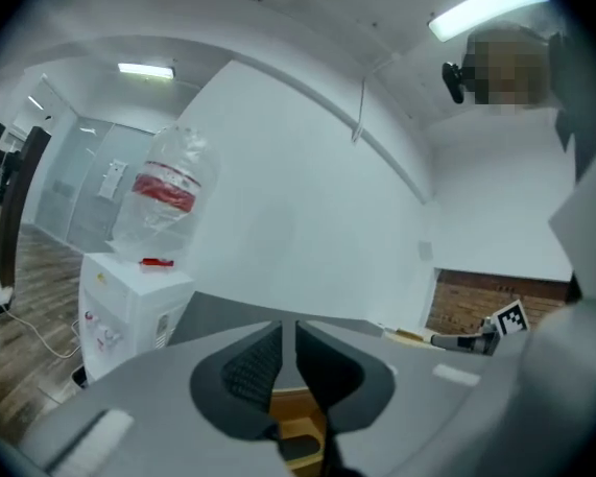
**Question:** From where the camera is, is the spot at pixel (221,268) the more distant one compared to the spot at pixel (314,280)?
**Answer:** no

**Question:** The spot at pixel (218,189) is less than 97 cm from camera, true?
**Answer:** yes

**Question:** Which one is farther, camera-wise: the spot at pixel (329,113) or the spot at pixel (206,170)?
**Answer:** the spot at pixel (329,113)

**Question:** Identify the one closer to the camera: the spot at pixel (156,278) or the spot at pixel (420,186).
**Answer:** the spot at pixel (156,278)

